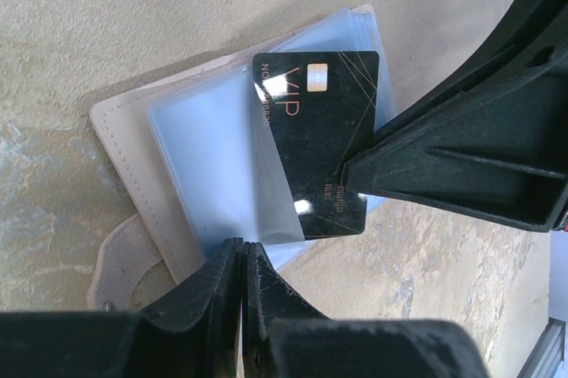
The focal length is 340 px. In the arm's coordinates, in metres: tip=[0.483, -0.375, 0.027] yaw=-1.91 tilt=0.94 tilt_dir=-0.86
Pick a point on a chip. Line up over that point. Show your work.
Chip: at (318, 76)
Spot straight below the gripper: (231, 243)
Gap right in the image ≈ 0.025 m
Gap up in the image ≈ 0.073 m
Image right, in the arm's axes = (cos(yaw), sin(yaw)) = (cos(-1.91), sin(-1.91)) = (-0.333, -0.943)
Image up, in the arm's axes = (-sin(yaw), cos(yaw)) = (0.943, -0.333)
Move = gap right × image right + gap up × image up = 0.025 × (-0.333, -0.943) + 0.073 × (0.943, -0.333) = (0.061, -0.048) m
Goal = tip + move = (0.483, -0.375) + (0.061, -0.048) = (0.544, -0.423) m
Length of the move = √(0.061² + (-0.048)²) = 0.078 m
Already lined up (within 0.02 m)? 0.078 ≥ 0.02, so no
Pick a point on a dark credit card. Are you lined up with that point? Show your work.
Dark credit card: at (320, 141)
Spot straight below the gripper: (231, 243)
Gap right in the image ≈ 0.032 m
Gap up in the image ≈ 0.047 m
Image right, in the arm's axes = (cos(yaw), sin(yaw)) = (cos(-1.91), sin(-1.91)) = (-0.333, -0.943)
Image up, in the arm's axes = (-sin(yaw), cos(yaw)) = (0.943, -0.333)
Move = gap right × image right + gap up × image up = 0.032 × (-0.333, -0.943) + 0.047 × (0.943, -0.333) = (0.034, -0.046) m
Goal = tip + move = (0.483, -0.375) + (0.034, -0.046) = (0.517, -0.421) m
Length of the move = √(0.034² + (-0.046)²) = 0.057 m
Lined up (within 0.02 m)? 0.057 ≥ 0.02, so no
